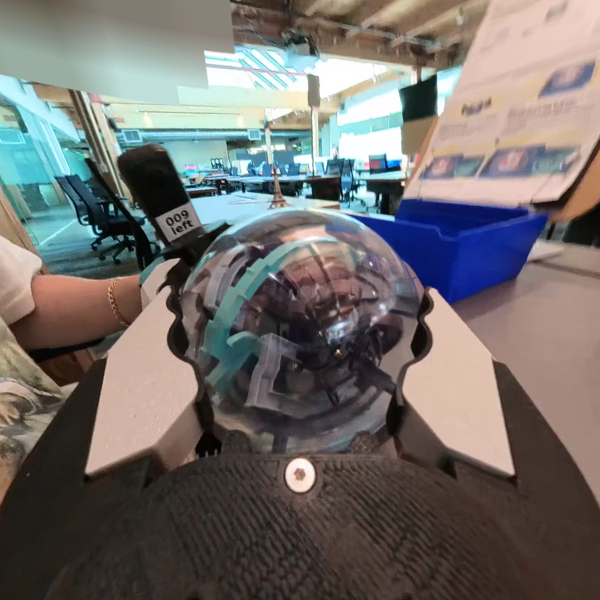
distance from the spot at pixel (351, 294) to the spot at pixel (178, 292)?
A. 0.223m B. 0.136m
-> B
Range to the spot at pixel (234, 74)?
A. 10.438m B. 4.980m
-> B
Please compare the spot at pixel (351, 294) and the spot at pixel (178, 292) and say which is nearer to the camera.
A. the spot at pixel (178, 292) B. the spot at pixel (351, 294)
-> B
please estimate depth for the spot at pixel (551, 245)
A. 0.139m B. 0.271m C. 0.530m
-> C
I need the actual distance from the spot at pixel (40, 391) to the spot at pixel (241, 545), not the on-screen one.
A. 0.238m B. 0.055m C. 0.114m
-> A
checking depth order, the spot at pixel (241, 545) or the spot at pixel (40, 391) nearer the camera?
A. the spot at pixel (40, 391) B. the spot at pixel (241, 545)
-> B
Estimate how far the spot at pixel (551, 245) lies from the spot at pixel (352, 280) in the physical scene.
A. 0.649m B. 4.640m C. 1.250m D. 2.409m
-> A
